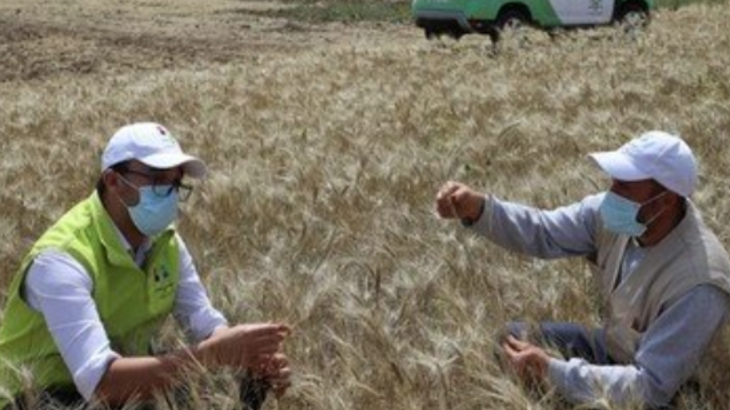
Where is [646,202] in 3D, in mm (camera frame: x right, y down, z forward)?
(937, -9, 4246)

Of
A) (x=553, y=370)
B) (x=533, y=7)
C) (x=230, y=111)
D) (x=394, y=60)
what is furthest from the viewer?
(x=533, y=7)

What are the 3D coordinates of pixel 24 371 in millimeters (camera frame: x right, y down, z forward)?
(-1037, 509, 3947)

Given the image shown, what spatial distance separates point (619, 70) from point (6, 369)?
10762mm

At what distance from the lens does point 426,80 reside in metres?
14.3

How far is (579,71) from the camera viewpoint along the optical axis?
562 inches

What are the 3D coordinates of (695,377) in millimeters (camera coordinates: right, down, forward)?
(1026, 534, 3956)

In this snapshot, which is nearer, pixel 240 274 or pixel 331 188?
pixel 240 274

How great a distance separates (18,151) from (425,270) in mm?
5742

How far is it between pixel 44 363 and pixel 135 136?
2.74 ft

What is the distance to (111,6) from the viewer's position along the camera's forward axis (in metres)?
39.1

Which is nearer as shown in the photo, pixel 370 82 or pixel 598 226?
pixel 598 226

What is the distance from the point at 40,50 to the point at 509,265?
20960 millimetres

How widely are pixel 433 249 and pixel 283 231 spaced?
3.59 ft

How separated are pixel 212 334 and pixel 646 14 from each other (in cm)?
2209

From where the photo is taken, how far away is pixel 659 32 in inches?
764

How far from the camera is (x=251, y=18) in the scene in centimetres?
3422

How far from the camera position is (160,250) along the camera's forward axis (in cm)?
463

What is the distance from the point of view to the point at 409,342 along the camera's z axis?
4.63 metres

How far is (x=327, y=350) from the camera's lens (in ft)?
15.7

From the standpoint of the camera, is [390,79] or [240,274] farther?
[390,79]

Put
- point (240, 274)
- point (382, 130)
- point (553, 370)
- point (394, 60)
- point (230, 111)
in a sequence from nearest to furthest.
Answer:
point (553, 370)
point (240, 274)
point (382, 130)
point (230, 111)
point (394, 60)

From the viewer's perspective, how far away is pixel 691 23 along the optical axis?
21.6 metres
